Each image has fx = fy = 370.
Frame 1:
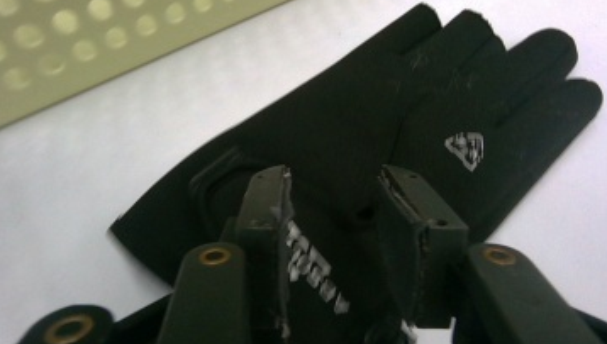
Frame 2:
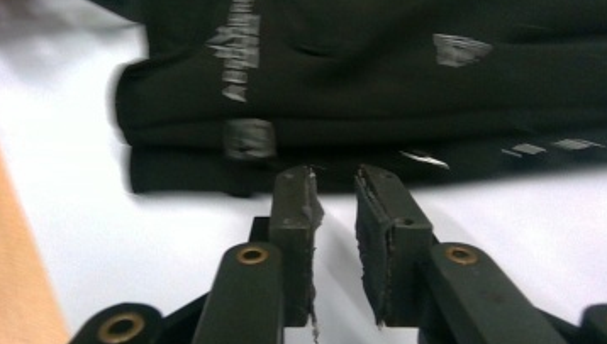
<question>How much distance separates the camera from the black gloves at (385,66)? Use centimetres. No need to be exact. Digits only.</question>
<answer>12</answer>
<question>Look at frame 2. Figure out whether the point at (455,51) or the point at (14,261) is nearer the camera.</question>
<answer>point at (455,51)</answer>
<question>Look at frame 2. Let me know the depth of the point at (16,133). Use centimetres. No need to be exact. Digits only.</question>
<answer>16</answer>
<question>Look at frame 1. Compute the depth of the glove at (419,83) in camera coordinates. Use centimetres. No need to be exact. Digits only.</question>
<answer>17</answer>
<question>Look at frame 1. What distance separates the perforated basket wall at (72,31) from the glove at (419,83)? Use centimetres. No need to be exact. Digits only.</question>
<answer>16</answer>
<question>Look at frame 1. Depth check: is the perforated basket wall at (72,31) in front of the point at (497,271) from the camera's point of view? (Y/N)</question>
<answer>N</answer>
